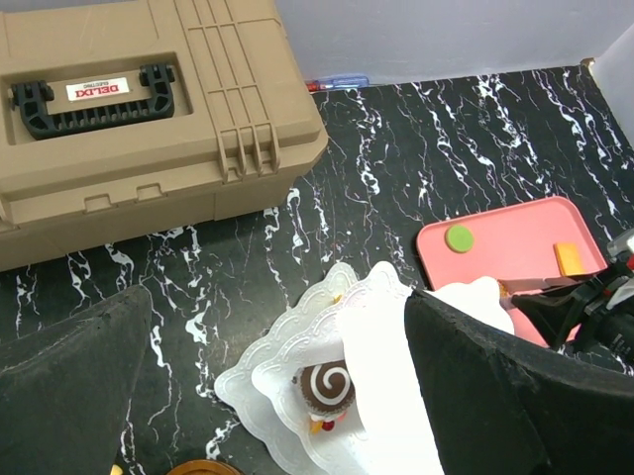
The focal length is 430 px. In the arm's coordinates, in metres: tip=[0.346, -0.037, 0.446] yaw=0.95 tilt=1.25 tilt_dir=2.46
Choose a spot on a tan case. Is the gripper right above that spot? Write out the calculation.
Tan case: pixel (20, 178)
Spot straight below the gripper: (220, 373)
Offset right in the image: about -0.190 m
Offset up in the image: about 0.148 m
Image right, in the arm's axes = (cos(yaw), sin(yaw)) = (cos(0.95), sin(0.95)) = (0.582, 0.813)
Image up, in the arm's axes = (-sin(yaw), cos(yaw)) = (-0.813, 0.582)
Move = offset right * image right + offset up * image up = -0.190 * (0.582, 0.813) + 0.148 * (-0.813, 0.582) = (-0.231, -0.068) m
Goal = tip + move = (0.346, -0.037) + (-0.231, -0.068) = (0.115, -0.105) m
Length of the move = sqrt((-0.231)^2 + (-0.068)^2) = 0.241 m
Lined up (within 0.02 m)? 0.241 >= 0.02, so no
